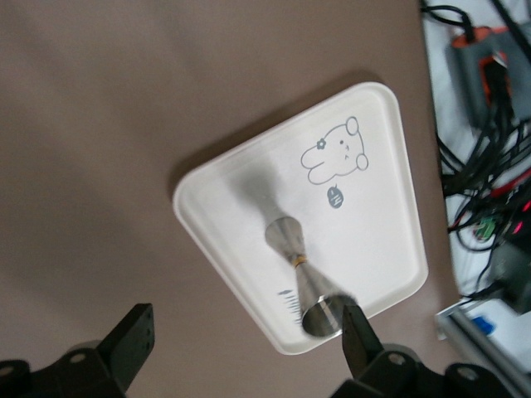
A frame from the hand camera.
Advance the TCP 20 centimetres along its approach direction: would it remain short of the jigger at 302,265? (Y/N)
N
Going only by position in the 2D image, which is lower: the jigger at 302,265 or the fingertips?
In the 2D image, the fingertips appear lower than the jigger at 302,265.
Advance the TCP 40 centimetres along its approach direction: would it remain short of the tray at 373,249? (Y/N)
N
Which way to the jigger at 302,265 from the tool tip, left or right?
The jigger at 302,265? right.
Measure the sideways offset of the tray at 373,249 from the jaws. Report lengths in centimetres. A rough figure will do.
I'd say 14 centimetres right.
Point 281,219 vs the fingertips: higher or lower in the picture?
Point 281,219 is higher in the picture.
